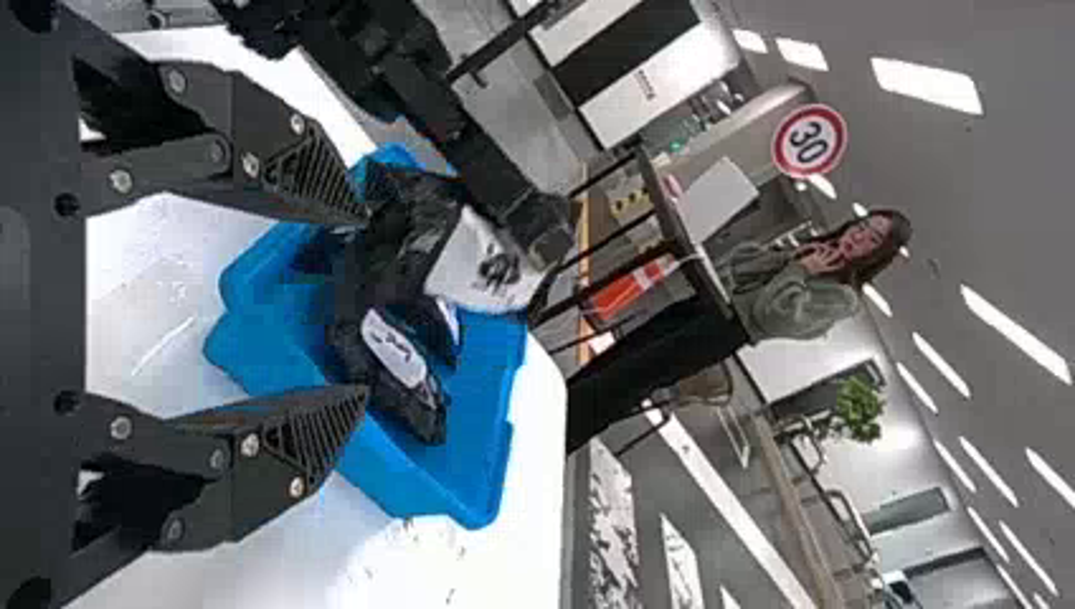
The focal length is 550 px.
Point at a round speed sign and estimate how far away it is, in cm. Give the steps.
Position in the image: (807, 140)
Endpoints: (774, 140), (845, 140)
Apparent size = 845 − 774 = 71 px
Actual size ≈ 40.2 cm
Distance from the camera = focal length × actual size ÷ apparent size = 550 × 40.2 ÷ 71 = 311.4 cm
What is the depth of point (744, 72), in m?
6.630
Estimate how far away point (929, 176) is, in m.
4.137
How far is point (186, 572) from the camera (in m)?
0.272
